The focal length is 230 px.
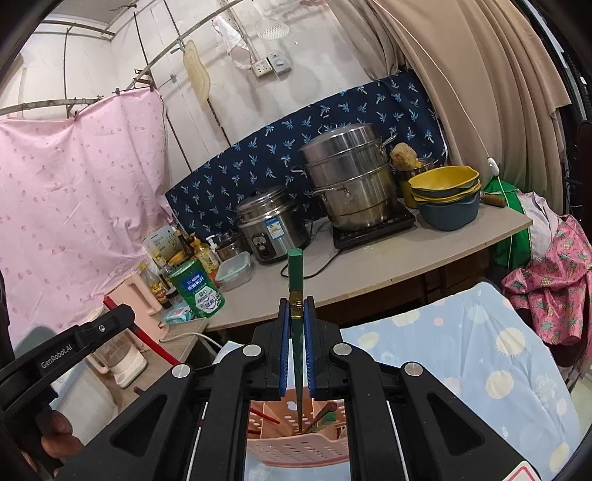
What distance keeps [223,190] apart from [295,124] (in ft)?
1.573

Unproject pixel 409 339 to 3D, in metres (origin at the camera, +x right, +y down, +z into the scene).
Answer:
(0.208, 0.167, 0.366)

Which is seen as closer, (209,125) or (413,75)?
(413,75)

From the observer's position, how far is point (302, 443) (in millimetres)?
176

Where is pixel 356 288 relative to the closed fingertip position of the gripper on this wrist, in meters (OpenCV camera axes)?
(0.144, 0.060, 0.417)

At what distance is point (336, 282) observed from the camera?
60.7 cm

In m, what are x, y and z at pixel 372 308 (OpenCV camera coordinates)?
(0.231, 0.183, 0.662)

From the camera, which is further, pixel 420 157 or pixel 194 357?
pixel 420 157

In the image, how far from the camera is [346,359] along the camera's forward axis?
6.9 cm

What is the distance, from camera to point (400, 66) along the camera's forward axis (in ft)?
2.371

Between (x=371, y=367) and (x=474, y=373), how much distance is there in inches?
13.41

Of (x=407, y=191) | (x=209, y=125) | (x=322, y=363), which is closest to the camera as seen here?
(x=322, y=363)

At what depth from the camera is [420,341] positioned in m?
0.350

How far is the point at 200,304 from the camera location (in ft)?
2.280

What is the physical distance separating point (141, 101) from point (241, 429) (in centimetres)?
144.6

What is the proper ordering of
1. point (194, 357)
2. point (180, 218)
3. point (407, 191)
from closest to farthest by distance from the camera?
point (194, 357)
point (407, 191)
point (180, 218)

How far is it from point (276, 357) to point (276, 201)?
2.599 feet

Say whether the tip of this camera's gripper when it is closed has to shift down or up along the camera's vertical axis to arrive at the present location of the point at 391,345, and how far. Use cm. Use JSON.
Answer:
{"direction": "down", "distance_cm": 14.3}

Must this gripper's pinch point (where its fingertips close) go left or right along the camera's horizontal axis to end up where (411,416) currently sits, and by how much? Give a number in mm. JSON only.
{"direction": "right", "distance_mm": 30}

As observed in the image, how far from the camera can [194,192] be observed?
43.62 inches

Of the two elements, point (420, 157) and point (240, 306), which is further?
point (420, 157)

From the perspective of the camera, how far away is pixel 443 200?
0.511 meters

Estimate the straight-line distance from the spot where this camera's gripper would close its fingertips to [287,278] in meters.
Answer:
0.619

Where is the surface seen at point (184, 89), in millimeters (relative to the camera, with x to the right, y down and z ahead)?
(-645, -905, 949)

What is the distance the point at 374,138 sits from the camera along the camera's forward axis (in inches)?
24.17

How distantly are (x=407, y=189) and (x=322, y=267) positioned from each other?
17.34 inches

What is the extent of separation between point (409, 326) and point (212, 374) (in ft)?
1.396
